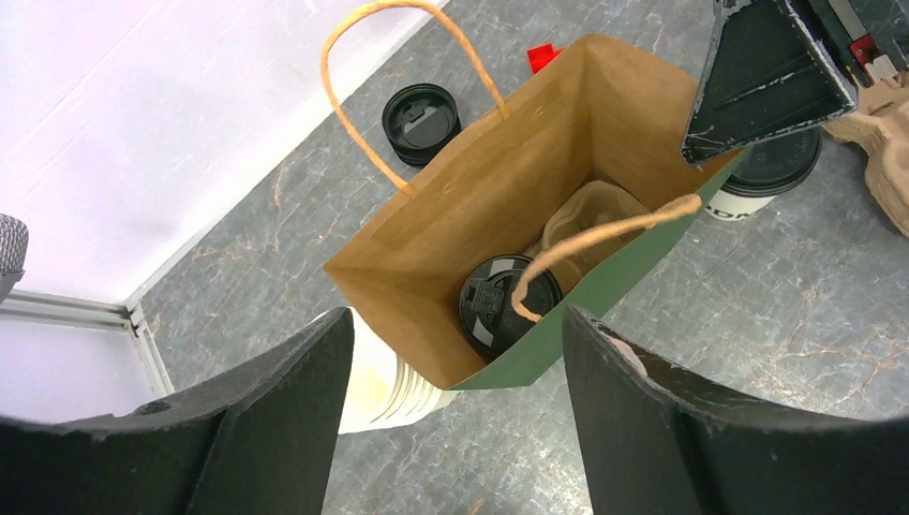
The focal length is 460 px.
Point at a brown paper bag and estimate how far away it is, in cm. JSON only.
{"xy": [589, 123], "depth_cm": 37.5}
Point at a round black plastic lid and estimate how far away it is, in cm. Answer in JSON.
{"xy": [774, 168], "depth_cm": 35.8}
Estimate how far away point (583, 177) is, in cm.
45.2
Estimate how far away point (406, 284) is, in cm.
37.2
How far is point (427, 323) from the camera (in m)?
0.345
